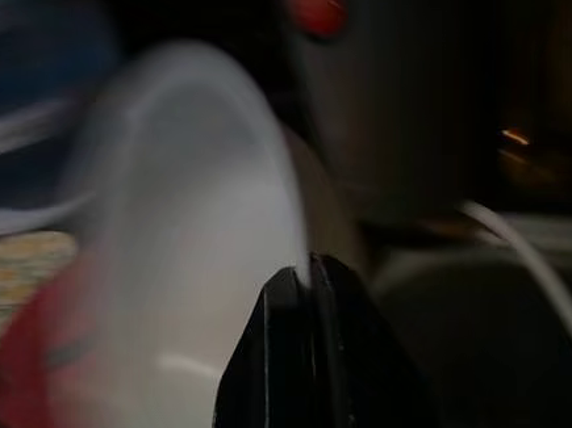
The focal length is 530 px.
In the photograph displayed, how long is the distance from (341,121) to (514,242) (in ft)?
0.48

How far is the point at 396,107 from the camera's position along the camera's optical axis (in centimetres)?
32.5

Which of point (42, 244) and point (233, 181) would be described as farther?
point (42, 244)

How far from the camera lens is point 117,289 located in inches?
8.11

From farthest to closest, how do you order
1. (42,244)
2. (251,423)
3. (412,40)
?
1. (42,244)
2. (412,40)
3. (251,423)

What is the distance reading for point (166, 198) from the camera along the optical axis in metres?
0.19

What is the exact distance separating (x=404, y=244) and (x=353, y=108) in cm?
12.1

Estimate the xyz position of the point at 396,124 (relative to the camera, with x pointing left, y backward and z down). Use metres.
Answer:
(-0.068, -0.332, -0.057)

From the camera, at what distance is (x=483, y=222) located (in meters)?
0.38

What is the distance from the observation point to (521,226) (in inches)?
14.67

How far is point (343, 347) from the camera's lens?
0.08 m

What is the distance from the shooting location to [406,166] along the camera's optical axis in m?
0.35

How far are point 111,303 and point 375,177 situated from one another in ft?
0.66

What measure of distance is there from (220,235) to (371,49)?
0.18 m

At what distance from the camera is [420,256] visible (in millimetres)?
390

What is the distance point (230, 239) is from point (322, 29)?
0.18 m

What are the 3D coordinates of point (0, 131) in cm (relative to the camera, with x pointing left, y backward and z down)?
(26.1, -46.9, -7.5)

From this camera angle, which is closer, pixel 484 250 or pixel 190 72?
pixel 190 72

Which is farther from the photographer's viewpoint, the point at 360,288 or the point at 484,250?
the point at 484,250

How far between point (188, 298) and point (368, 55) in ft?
0.62

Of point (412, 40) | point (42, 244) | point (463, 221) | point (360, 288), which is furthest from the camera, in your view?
point (42, 244)

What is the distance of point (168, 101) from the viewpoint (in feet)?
0.54

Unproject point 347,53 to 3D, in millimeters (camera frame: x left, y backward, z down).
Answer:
(-36, -309, -95)
